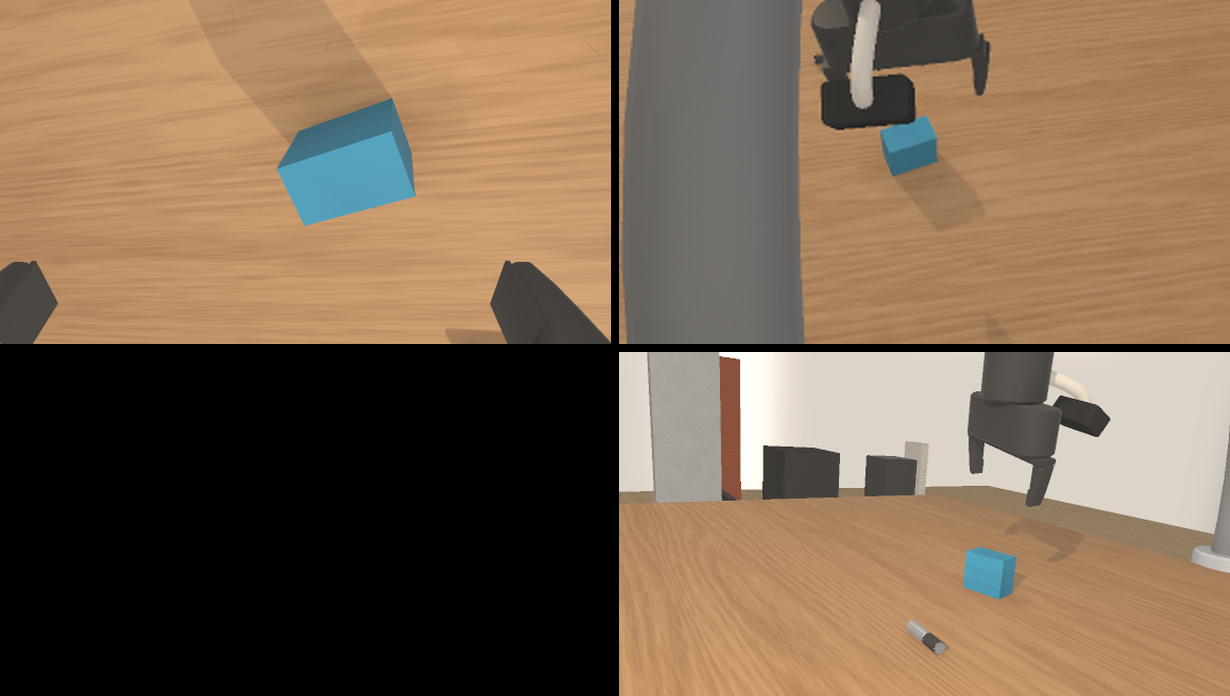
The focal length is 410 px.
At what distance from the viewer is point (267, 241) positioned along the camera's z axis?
235 millimetres

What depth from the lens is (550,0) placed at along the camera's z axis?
15.7 cm

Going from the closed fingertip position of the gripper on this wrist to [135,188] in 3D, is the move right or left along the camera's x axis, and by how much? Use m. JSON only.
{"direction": "left", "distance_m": 0.089}

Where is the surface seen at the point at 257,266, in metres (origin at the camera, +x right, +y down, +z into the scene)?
(-0.029, 0.056, 0.244)

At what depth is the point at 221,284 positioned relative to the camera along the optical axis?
257 millimetres

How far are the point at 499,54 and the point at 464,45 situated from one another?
15mm

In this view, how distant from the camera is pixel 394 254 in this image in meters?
0.222

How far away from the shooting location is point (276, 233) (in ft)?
0.758

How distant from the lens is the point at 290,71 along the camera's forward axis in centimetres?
18.9

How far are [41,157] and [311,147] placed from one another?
17.1cm

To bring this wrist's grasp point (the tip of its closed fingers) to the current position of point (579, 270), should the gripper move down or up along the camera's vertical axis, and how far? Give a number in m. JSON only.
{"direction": "down", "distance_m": 0.024}

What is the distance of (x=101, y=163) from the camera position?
0.765 feet

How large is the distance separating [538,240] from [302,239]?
11.9 centimetres

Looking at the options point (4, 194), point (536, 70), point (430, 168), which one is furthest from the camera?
point (4, 194)

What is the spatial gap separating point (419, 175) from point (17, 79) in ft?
0.705

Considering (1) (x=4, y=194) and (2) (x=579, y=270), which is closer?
(2) (x=579, y=270)

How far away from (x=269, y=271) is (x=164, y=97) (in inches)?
4.52

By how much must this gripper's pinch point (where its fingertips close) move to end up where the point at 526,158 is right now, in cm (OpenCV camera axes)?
(10.7, -3.1, 9.1)

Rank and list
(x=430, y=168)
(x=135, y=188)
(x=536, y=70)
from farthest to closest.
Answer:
(x=135, y=188) → (x=430, y=168) → (x=536, y=70)

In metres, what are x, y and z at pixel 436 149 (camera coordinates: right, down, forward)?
(0.061, -0.010, 0.192)

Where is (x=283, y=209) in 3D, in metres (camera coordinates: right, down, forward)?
(-0.012, 0.020, 0.223)

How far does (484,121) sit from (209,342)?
0.224m

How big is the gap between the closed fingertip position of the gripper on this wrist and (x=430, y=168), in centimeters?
12.5

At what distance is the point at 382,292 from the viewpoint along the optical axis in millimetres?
235

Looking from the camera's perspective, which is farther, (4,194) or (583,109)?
(4,194)

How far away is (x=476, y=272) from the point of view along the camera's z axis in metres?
0.217
